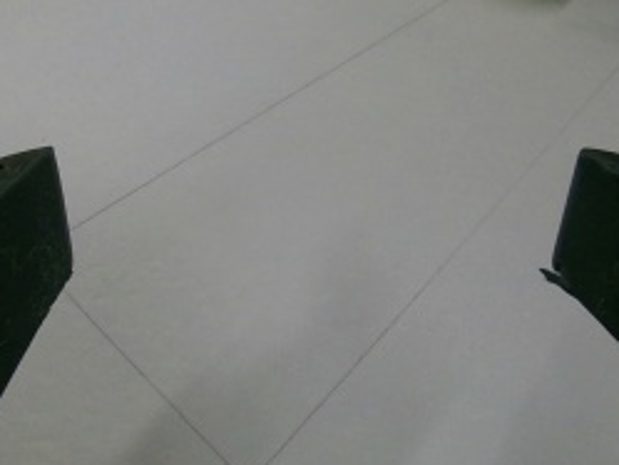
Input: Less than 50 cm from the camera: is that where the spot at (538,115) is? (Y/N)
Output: Y
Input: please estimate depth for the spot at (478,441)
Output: The depth of the spot at (478,441) is 14.2 cm.
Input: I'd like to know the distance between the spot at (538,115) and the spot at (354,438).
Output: Between the spot at (538,115) and the spot at (354,438), the distance is 17.0 cm.
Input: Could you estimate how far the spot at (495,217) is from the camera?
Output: The spot at (495,217) has a depth from the camera of 19.5 cm.
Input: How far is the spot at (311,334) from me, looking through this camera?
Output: From where the picture was taken, the spot at (311,334) is about 15.4 cm away.
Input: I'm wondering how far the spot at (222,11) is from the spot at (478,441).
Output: In the real scene, the spot at (478,441) and the spot at (222,11) are separated by 21.6 cm, point to point.
